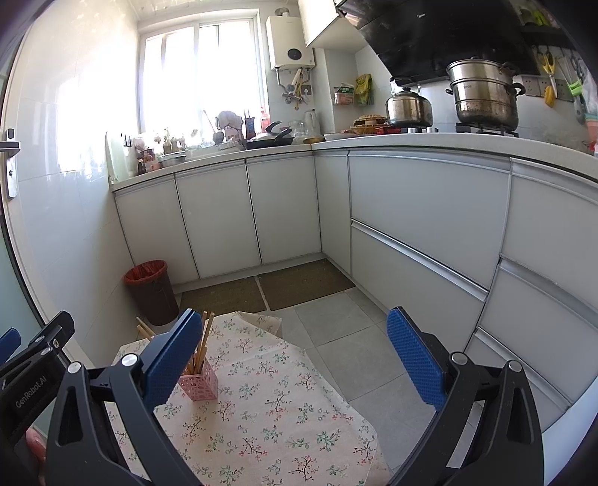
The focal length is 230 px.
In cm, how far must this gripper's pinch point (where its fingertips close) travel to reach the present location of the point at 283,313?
103.6

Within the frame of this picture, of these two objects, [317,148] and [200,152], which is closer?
[317,148]

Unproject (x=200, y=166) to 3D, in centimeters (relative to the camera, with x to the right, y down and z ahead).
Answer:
(-50.7, -43.3, 111.3)

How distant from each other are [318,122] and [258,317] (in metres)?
1.54

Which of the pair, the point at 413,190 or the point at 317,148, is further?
the point at 317,148

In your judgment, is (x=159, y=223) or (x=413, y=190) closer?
(x=413, y=190)

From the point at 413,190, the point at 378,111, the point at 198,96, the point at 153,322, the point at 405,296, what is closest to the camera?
the point at 413,190

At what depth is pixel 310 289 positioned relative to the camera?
1283 mm

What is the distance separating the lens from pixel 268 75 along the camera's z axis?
1.47 m

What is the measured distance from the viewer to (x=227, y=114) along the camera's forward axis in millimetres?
1331

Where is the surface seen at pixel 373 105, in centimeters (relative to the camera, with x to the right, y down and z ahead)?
(56.5, -102.3, 137.4)

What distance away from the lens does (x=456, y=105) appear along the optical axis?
1.747ft

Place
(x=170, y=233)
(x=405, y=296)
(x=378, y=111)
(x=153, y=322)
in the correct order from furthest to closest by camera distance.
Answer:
1. (x=378, y=111)
2. (x=170, y=233)
3. (x=153, y=322)
4. (x=405, y=296)

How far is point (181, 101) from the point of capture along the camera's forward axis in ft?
4.72

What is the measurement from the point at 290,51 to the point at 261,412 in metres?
2.08

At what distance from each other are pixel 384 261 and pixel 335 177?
0.50 meters

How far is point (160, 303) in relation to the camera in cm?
104.0

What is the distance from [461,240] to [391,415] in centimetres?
57.2

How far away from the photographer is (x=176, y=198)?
3.708 ft

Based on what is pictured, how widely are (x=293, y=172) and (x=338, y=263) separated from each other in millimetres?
591

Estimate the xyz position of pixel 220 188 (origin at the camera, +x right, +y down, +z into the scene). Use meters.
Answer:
(-0.409, -0.322, 1.193)

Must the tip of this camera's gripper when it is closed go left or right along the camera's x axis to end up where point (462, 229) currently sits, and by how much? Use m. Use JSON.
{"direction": "right", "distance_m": 0.435}

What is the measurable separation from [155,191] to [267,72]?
129.3cm

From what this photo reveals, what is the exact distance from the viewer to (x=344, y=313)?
3.481ft

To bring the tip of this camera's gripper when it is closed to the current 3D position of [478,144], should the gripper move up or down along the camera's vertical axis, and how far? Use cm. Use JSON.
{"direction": "up", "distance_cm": 26.4}

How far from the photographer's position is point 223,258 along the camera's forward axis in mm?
1347

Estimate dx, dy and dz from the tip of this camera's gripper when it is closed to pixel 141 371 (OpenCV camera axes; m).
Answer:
(-0.057, 0.009, -0.069)
